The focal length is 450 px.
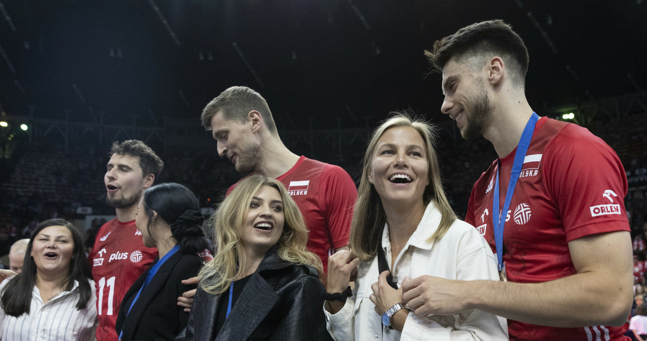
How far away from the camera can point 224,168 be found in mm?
18797

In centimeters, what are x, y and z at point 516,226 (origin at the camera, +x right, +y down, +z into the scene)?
(70, 20, 163)

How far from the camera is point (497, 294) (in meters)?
1.36

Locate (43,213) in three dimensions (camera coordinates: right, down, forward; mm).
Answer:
(-9028, 1376, 14531)

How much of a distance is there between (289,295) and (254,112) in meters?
1.38

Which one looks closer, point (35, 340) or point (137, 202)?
point (35, 340)

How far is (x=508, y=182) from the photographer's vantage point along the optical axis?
1.78 metres

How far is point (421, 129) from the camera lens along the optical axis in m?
1.86

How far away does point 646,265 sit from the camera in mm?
9609

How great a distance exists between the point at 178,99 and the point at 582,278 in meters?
18.4

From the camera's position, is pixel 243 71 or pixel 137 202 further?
pixel 243 71

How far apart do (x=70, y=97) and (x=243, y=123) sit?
54.9 ft

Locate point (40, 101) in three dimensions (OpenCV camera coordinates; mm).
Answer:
(-10578, -2557, 16844)

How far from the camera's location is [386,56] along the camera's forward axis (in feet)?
47.9

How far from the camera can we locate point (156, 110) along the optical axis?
18.8m

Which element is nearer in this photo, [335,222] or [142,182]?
[335,222]

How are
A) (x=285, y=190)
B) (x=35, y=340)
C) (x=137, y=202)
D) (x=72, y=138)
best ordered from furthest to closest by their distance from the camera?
(x=72, y=138)
(x=137, y=202)
(x=35, y=340)
(x=285, y=190)

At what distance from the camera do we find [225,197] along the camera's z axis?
2.67 meters

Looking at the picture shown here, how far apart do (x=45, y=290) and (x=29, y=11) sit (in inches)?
451

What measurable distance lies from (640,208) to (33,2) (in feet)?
56.4

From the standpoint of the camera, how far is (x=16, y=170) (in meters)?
15.6

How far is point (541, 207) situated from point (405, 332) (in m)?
0.65

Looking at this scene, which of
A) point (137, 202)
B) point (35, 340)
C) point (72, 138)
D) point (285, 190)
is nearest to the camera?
point (285, 190)
